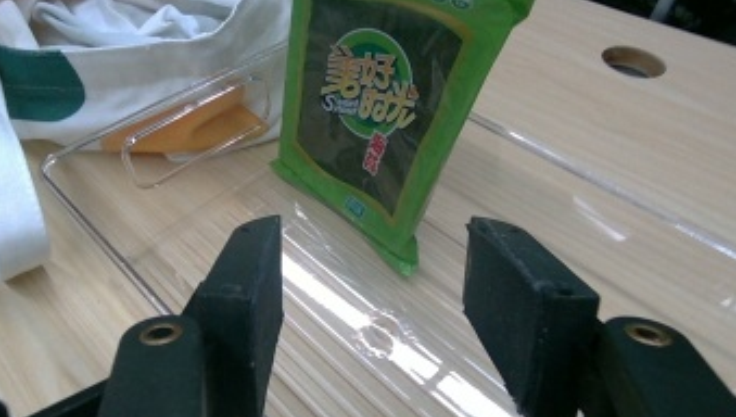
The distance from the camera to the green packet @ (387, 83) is 22 centimetres.
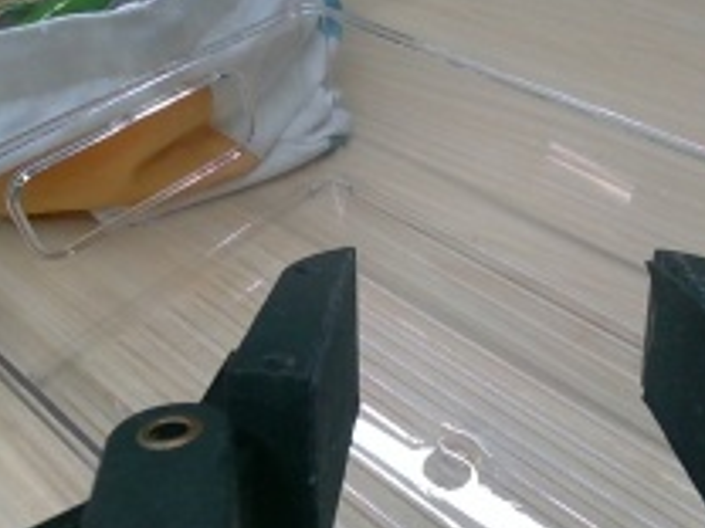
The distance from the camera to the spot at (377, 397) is 23 centimetres.
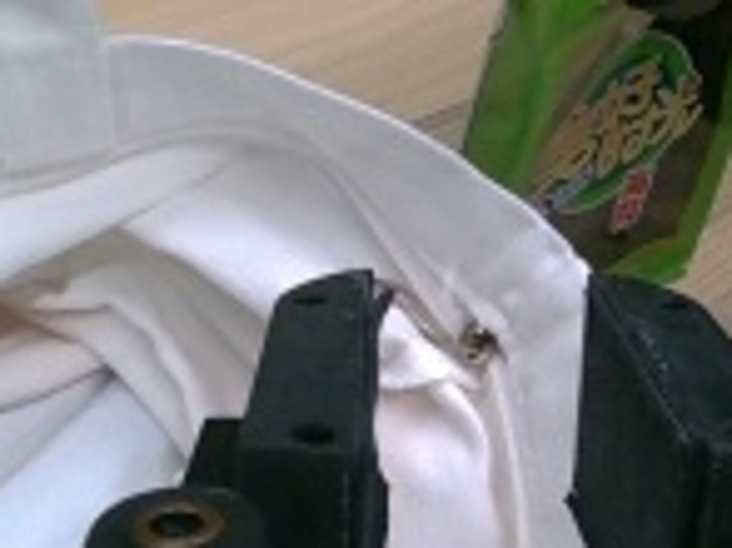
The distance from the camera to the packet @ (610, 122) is 26 centimetres.
